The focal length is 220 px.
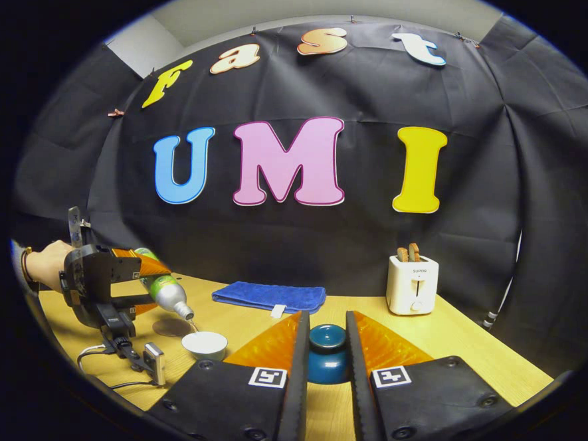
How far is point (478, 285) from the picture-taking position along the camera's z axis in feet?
1.536

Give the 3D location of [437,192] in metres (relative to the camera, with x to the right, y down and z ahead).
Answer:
(0.439, -0.101, 0.550)

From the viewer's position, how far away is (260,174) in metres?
0.738

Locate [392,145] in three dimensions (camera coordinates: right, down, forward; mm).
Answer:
(300, -272, 582)

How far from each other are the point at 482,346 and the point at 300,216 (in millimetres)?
674

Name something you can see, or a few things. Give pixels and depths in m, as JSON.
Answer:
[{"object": "table", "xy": [464, 349], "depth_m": 0.243}, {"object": "teapot-blue teacup lid", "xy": [327, 354], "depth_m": 0.097}]

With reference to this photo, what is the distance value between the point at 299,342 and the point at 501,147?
80.5 cm

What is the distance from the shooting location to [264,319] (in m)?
0.535

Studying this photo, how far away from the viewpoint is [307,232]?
721 millimetres

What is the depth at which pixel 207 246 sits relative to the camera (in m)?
0.824

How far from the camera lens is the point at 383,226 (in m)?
0.643

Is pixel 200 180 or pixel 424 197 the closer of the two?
pixel 424 197

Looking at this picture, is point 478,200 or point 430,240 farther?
point 430,240

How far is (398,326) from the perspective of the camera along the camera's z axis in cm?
42.3

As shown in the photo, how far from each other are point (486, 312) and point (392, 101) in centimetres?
88.5

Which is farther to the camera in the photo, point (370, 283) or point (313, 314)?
point (370, 283)

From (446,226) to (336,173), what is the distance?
0.405 m

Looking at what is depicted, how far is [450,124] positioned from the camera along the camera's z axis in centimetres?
49.5
